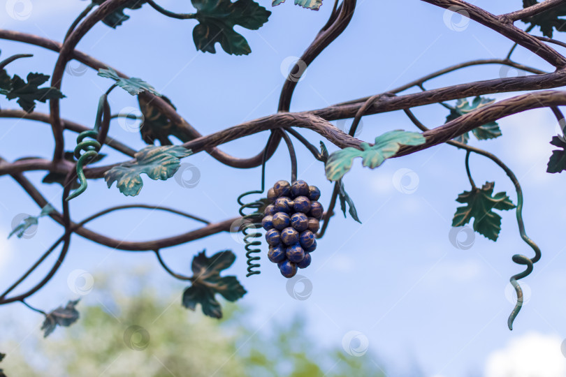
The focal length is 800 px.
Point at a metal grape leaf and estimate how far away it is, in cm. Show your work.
Location: (370, 152)
Edge pixels: (325, 169), (420, 133)
Size in pixels = sqrt((420 - 325)^2 + (169 - 133)^2) = 102 px
Actual size ≈ 14.1 cm
Distance = focal length * actual size / size in pixels = 800 * 14.1 / 102 = 110.6 cm
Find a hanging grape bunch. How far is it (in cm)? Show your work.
Location: (292, 225)
Edge pixels: (288, 277), (295, 181)
Size in pixels = sqrt((295 - 288)^2 + (277 - 181)^2) = 96 px
Actual size ≈ 15.4 cm
Distance = focal length * actual size / size in pixels = 800 * 15.4 / 96 = 128.3 cm
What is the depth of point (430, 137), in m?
1.149
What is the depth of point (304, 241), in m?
1.263
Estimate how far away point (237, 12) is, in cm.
156.9
